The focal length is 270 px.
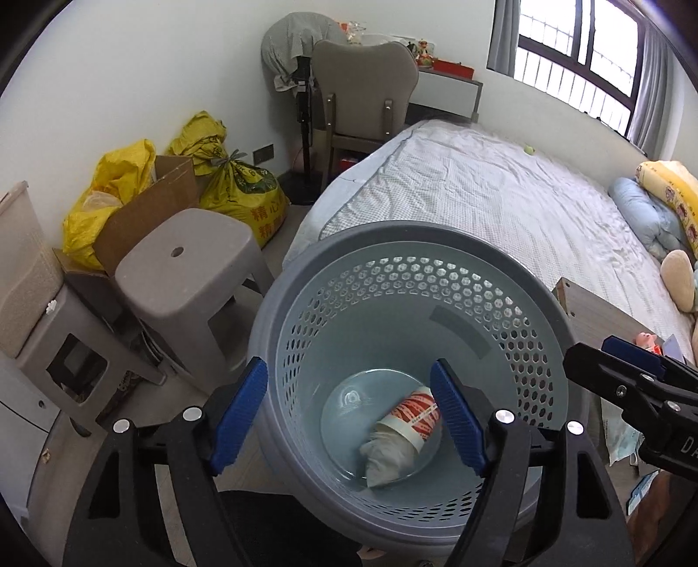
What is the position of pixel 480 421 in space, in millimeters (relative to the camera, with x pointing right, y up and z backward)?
(43, -42, -72)

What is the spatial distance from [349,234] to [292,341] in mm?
100

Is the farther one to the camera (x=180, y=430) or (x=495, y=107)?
(x=495, y=107)

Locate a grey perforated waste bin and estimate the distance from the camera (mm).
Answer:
(392, 228), 238 mm

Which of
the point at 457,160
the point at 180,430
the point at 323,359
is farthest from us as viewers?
the point at 457,160

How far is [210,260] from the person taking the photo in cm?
45.7

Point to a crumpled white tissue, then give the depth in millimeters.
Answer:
(386, 458), 272 millimeters

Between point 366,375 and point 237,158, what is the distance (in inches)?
40.12

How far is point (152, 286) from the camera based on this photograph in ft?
1.329

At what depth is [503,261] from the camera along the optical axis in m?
0.229

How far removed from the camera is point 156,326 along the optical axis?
39.5 centimetres

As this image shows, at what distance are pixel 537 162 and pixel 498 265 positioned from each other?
115.4 centimetres

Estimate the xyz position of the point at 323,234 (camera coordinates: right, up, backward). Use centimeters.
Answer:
(-4.3, 9.6, -44.2)

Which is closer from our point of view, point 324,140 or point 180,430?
point 180,430

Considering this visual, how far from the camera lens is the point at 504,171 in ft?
2.375

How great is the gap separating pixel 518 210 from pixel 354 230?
54.2cm

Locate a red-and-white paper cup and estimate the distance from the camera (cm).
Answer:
(416, 412), 30.2 cm

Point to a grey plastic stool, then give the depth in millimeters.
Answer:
(183,270), 438 millimeters

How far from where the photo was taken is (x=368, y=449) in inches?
11.53

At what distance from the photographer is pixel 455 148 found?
792mm

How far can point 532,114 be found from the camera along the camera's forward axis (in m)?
1.045

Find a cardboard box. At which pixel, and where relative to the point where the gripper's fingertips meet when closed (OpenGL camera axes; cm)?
(148, 217), offset (-54.2, 23.5, -42.3)
